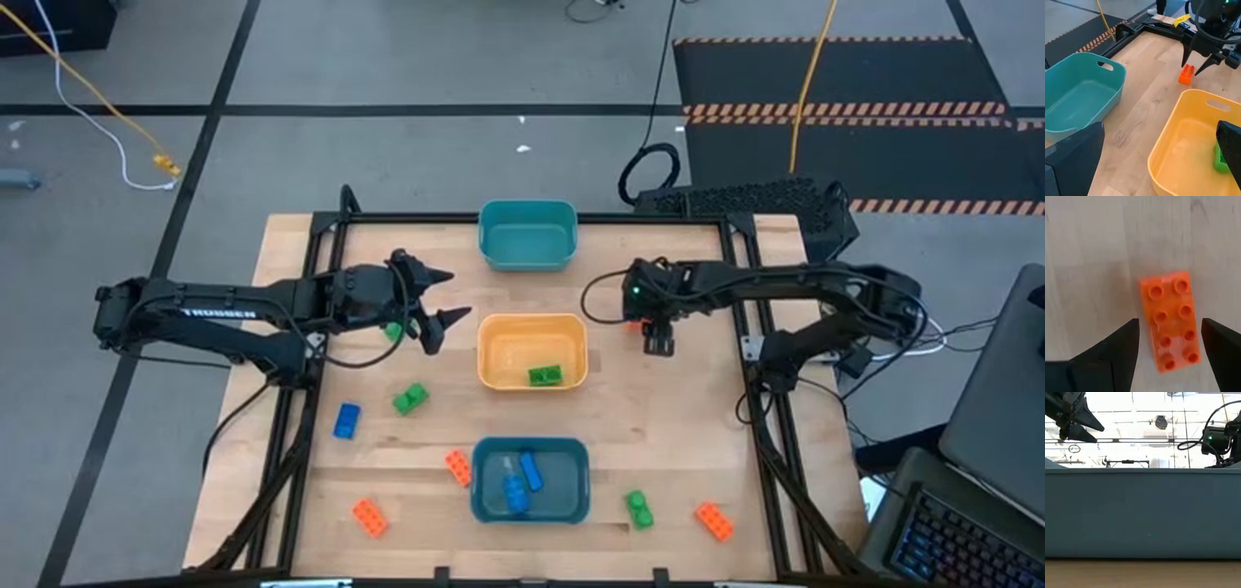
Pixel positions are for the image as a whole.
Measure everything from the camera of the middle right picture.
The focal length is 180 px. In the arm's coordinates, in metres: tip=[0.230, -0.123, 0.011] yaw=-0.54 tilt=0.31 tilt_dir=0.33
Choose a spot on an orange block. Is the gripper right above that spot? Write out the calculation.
Orange block: pixel (1170, 322)
Spot straight below the gripper: (1170, 324)
Gap right in the picture: about -0.001 m
Gap up in the picture: about 0.001 m
Picture right, in the arm's axes = (cos(yaw), sin(yaw)) = (cos(-0.54), sin(-0.54)) = (0.858, -0.514)
Picture up, in the arm's axes = (-sin(yaw), cos(yaw)) = (0.514, 0.858)
Move = gap right * picture right + gap up * picture up = -0.001 * (0.858, -0.514) + 0.001 * (0.514, 0.858) = (0.000, 0.001) m
New position = tip + move = (0.230, -0.123) + (0.000, 0.001) = (0.230, -0.122) m
Length of the move = sqrt(0.000^2 + 0.001^2) = 0.001 m
Lined up (within 0.02 m)? 0.001 < 0.02, so yes
